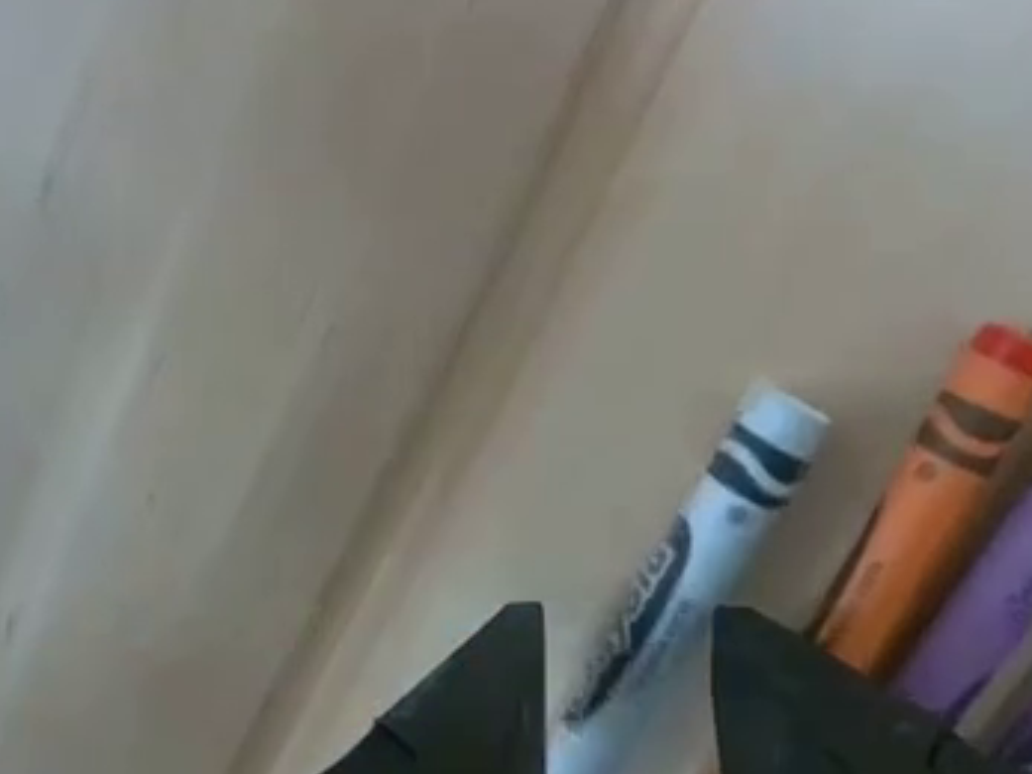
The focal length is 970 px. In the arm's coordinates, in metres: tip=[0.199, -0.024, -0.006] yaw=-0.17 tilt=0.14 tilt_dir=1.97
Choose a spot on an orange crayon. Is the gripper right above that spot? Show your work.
Orange crayon: pixel (914, 534)
Spot straight below the gripper: (632, 640)
Offset right in the picture: about 0.029 m
Offset up in the picture: about 0.015 m
Picture right, in the arm's axes = (cos(yaw), sin(yaw)) = (cos(-0.17), sin(-0.17)) = (0.986, -0.169)
Picture up, in the arm's axes = (-sin(yaw), cos(yaw)) = (0.169, 0.986)
Move = offset right * picture right + offset up * picture up = 0.029 * (0.986, -0.169) + 0.015 * (0.169, 0.986) = (0.031, 0.010) m
Goal = tip + move = (0.199, -0.024) + (0.031, 0.010) = (0.230, -0.014) m
Length of the move = sqrt(0.031^2 + 0.010^2) = 0.033 m
Lined up (within 0.02 m)? 0.033 >= 0.02, so no
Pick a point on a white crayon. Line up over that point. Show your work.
White crayon: pixel (762, 456)
Spot straight below the gripper: (632, 640)
Offset right in the picture: about 0.013 m
Offset up in the picture: about 0.023 m
Picture right, in the arm's axes = (cos(yaw), sin(yaw)) = (cos(-0.17), sin(-0.17)) = (0.986, -0.169)
Picture up, in the arm's axes = (-sin(yaw), cos(yaw)) = (0.169, 0.986)
Move = offset right * picture right + offset up * picture up = 0.013 * (0.986, -0.169) + 0.023 * (0.169, 0.986) = (0.017, 0.020) m
Goal = tip + move = (0.199, -0.024) + (0.017, 0.020) = (0.216, -0.004) m
Length of the move = sqrt(0.017^2 + 0.020^2) = 0.026 m
Lined up to begin with (within 0.02 m)? 0.026 >= 0.02, so no
